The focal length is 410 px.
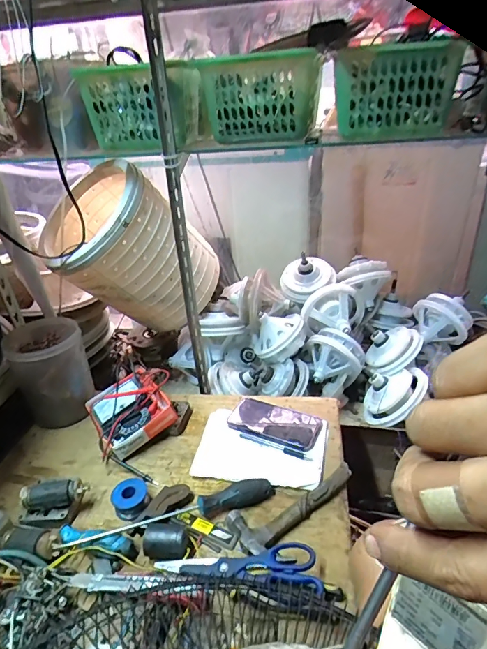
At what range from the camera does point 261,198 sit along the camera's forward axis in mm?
1280

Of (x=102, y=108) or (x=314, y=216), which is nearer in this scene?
(x=102, y=108)

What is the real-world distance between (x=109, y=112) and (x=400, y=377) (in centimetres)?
80.6

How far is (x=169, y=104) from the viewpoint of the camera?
65.7 centimetres

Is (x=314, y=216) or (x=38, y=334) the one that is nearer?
(x=38, y=334)

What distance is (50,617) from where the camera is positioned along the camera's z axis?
476 mm

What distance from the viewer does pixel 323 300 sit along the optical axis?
1.045 metres

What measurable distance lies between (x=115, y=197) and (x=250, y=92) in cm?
48.0

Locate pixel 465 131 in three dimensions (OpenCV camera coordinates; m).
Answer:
(0.370, -0.322, 0.682)

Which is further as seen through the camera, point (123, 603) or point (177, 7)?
point (177, 7)

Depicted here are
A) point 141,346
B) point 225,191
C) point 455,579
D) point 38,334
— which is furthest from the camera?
point 225,191

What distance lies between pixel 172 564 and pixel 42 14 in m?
1.063

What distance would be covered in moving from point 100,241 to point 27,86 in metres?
0.298

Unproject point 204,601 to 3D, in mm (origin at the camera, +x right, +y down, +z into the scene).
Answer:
(-47, 339, 500)

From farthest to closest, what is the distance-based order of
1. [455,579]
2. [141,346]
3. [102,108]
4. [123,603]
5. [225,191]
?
[225,191] > [141,346] > [102,108] > [123,603] > [455,579]

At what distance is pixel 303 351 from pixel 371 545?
35.79 inches

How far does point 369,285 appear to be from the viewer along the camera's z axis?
103.8 centimetres

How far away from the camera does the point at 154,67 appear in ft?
2.070

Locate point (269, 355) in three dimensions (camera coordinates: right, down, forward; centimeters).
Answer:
(6.5, 7.7, 100.8)

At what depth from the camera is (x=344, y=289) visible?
103.7 centimetres

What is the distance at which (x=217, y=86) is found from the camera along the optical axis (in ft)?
2.153

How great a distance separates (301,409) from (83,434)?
423 mm

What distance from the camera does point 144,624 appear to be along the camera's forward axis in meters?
0.485
